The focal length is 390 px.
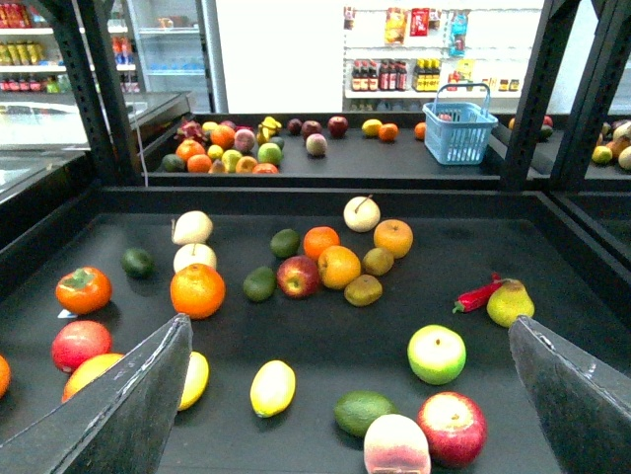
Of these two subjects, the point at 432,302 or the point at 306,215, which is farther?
the point at 306,215

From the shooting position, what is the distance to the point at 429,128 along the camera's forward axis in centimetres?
146.6

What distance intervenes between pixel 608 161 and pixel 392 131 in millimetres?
782

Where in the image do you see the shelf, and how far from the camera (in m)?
[325, 331], 0.682 m

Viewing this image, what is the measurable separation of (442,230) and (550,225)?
24.7 centimetres

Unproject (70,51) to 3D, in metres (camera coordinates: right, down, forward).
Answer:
(-0.553, -0.428, 0.877)

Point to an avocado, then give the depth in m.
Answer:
(364, 411), 0.498 m

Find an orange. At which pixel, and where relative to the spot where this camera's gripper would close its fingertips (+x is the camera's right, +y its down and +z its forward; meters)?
(198, 288), offset (-0.207, 0.058, 0.568)

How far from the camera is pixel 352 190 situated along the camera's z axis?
3.364 feet

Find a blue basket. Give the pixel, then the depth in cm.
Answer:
(458, 131), 131.6 cm

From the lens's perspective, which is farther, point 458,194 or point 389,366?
point 458,194

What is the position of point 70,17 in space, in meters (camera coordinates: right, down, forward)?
(-0.538, -0.492, 0.854)

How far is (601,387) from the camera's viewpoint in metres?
0.072

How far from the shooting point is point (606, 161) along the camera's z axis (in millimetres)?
1391

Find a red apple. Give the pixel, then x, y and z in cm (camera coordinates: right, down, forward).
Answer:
(453, 428), at (16.1, 21.8, 45.5)

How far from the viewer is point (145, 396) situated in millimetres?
77

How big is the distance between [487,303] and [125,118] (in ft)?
3.180

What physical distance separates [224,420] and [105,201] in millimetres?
752

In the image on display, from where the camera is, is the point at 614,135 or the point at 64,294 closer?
the point at 64,294

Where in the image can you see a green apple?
(436, 354)

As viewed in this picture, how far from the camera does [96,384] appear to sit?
7.1 cm

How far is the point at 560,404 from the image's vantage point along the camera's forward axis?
8.2 centimetres

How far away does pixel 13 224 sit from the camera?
2.571 ft
